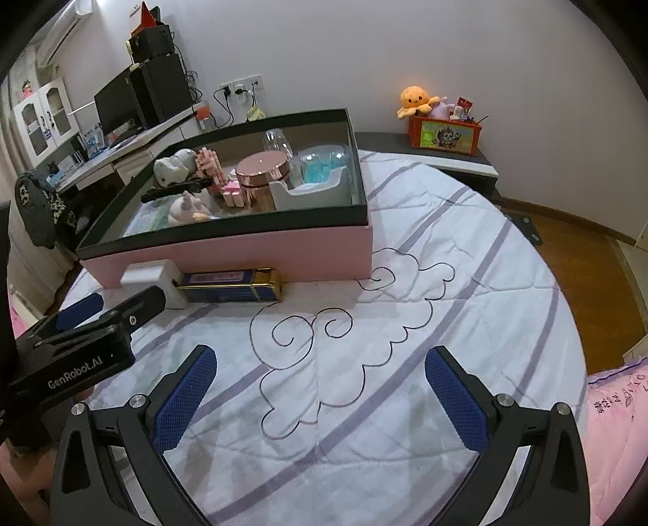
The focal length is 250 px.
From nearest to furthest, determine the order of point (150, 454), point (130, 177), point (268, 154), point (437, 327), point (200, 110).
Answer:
point (150, 454) → point (437, 327) → point (268, 154) → point (130, 177) → point (200, 110)

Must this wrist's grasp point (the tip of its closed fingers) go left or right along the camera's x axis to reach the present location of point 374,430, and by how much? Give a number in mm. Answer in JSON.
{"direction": "right", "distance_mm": 27}

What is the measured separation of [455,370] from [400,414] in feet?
0.147

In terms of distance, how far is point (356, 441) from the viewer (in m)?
0.104

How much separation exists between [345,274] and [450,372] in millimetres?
97

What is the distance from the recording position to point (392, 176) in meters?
0.242

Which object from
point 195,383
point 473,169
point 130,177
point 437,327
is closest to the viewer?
point 195,383

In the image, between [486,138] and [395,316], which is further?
[486,138]

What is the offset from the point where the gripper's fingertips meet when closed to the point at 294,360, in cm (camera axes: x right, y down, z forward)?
(-1.5, 1.1, 0.9)

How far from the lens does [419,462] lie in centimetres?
9.1

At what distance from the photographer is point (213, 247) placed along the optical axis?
5.87 inches

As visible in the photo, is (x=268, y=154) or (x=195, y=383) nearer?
(x=195, y=383)

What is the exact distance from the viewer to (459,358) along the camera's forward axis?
4.79 inches

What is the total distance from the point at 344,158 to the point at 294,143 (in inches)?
4.37

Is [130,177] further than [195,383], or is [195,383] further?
[130,177]

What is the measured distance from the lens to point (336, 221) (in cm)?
13.3

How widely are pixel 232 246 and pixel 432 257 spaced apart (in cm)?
13.8

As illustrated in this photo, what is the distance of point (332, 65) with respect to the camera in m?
0.870

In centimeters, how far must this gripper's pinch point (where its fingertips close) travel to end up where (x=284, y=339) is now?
2.8

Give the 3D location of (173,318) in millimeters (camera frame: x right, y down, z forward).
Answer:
(-112, 32, 167)

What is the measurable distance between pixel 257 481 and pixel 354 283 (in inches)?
5.38

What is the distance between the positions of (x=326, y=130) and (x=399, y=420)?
322 mm

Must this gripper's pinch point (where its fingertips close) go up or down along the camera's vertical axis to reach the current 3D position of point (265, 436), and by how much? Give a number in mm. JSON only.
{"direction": "down", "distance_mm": 48}

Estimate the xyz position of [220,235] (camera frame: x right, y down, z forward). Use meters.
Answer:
(-0.060, -0.026, 0.144)

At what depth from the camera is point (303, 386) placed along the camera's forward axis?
12.7 cm

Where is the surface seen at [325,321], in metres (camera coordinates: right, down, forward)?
(0.004, 0.027, 0.152)

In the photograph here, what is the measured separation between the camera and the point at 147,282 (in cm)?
14.8
